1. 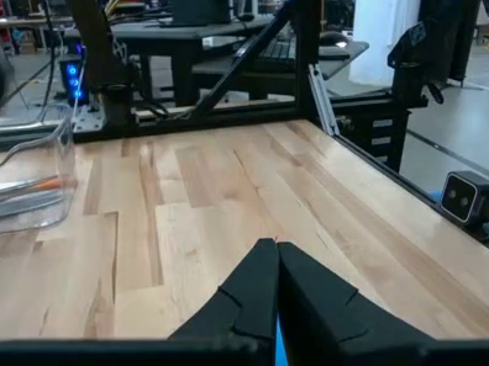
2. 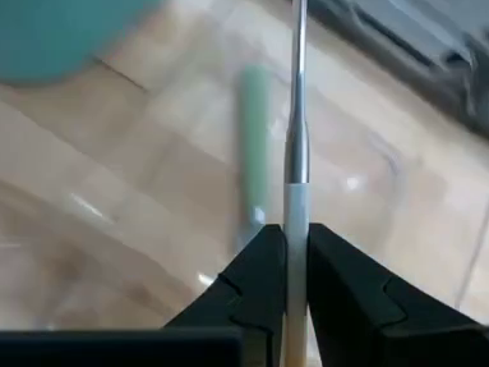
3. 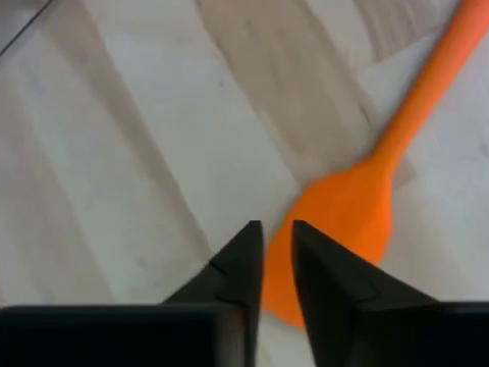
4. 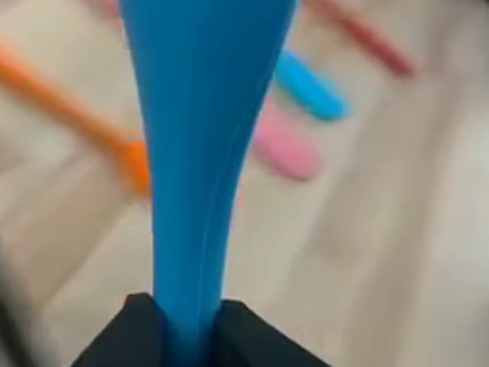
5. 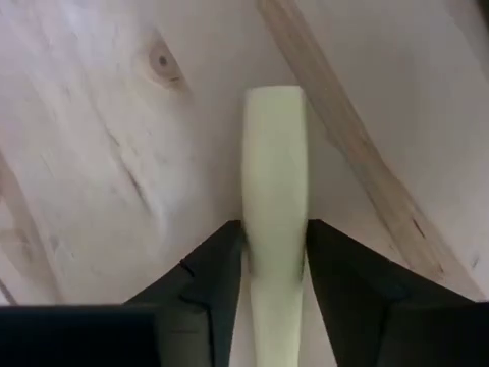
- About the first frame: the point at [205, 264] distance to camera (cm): 32.7
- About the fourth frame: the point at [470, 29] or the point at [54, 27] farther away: point at [470, 29]
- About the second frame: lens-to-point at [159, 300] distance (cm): 23.5
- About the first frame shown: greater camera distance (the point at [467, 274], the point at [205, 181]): point at [205, 181]
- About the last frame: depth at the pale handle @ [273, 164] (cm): 10.0
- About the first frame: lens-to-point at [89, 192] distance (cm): 43.2
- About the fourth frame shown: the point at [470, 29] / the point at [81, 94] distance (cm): 44.7
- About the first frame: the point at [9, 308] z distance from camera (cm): 29.6
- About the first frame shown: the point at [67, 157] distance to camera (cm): 51.8
